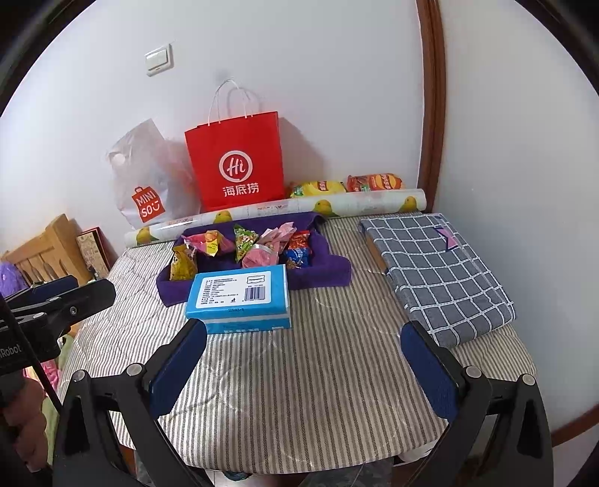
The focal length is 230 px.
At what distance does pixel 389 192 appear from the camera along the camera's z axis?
57.2 centimetres

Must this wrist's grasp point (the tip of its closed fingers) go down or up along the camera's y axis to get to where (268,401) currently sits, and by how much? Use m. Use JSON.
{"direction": "down", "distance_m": 0.150}

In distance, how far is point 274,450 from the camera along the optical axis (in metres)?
0.197

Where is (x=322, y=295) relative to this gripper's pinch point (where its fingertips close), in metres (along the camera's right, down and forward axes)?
(0.030, 0.032, 0.264)

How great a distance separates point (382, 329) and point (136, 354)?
0.414 m

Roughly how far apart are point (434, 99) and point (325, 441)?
0.841 m

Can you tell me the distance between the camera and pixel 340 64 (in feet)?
1.541

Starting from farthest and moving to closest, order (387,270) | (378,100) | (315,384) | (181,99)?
(378,100)
(181,99)
(387,270)
(315,384)

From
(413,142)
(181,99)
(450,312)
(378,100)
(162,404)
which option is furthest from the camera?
(413,142)

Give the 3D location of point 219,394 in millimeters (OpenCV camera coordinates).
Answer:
(-114, 188, 255)

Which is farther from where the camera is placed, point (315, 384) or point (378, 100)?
point (378, 100)

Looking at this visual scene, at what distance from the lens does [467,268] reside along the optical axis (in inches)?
14.81

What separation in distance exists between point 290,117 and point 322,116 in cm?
9.0

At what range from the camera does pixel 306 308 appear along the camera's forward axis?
371mm

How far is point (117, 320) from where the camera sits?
1.140 ft

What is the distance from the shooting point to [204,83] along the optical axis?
1.508 ft

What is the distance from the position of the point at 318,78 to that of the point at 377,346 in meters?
0.648

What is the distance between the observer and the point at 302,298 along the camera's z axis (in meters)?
0.389

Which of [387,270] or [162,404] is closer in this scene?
[162,404]

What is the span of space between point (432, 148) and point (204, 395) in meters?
0.844

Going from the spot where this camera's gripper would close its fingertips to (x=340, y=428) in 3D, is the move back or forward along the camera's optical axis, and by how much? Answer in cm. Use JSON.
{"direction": "forward", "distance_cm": 8.8}

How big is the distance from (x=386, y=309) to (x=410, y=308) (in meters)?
0.053

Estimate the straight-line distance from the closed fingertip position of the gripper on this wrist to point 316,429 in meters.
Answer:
0.194

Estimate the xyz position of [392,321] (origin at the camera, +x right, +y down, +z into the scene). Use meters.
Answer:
(0.139, 0.104, 0.334)

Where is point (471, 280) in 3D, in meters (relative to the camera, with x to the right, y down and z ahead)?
(0.319, 0.047, 0.355)

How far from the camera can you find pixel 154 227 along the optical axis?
530 millimetres

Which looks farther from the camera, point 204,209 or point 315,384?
point 204,209
